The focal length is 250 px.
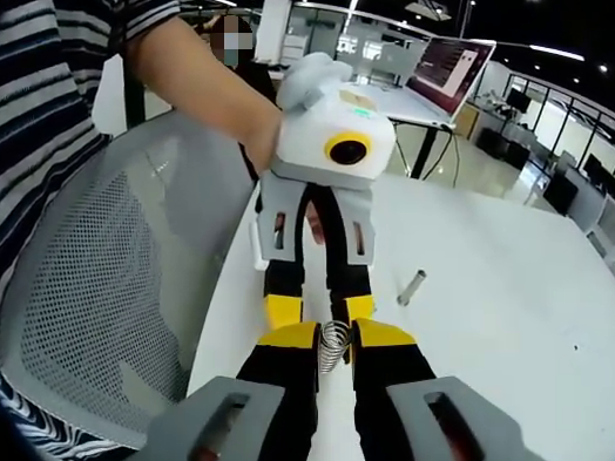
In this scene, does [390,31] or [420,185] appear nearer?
[420,185]

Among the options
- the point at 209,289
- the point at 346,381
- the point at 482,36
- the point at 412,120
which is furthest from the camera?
the point at 482,36

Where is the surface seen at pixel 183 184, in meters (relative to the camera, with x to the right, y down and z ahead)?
(-0.162, -0.057, 0.291)

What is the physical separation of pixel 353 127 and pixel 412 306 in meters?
0.245

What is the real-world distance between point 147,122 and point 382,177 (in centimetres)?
47.2

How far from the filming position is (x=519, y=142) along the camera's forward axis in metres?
3.383

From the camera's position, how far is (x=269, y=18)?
3666 millimetres

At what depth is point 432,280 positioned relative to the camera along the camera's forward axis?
1.051 feet

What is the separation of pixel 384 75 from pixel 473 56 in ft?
15.725

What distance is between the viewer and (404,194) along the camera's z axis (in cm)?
49.6

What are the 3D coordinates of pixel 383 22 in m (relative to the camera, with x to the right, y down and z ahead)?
(1.453, -4.211, 3.563)

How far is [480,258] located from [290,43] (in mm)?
5429

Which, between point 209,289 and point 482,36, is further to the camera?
point 482,36

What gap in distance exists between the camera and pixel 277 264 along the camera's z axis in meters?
0.153

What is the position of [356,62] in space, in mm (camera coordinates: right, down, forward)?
(932, -3391, 4135)

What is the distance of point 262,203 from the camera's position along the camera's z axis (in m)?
0.162

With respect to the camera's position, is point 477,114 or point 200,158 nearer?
point 200,158

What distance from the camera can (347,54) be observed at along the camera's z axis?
4068mm

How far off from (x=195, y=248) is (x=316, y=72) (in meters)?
0.257

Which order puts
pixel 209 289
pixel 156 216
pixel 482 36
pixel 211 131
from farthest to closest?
pixel 482 36 → pixel 211 131 → pixel 209 289 → pixel 156 216

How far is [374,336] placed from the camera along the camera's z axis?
9.0cm

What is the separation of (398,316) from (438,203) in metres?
0.324

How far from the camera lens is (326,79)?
0.132 meters
